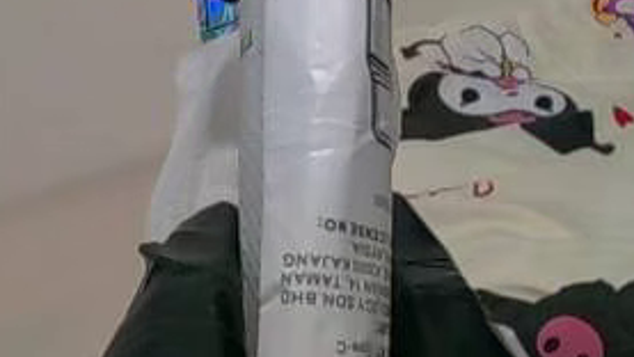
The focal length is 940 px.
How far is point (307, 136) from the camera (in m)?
0.075
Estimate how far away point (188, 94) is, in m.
0.136
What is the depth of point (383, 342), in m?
0.073
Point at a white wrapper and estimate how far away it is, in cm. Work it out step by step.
Location: (317, 143)
Endpoints: (243, 130), (394, 130)
Size in pixels = 394 - 243 = 151 px
True size ≈ 1.2 cm
Distance from the camera = focal length * true size / size in pixels = 940 * 1.2 / 151 = 7.5 cm
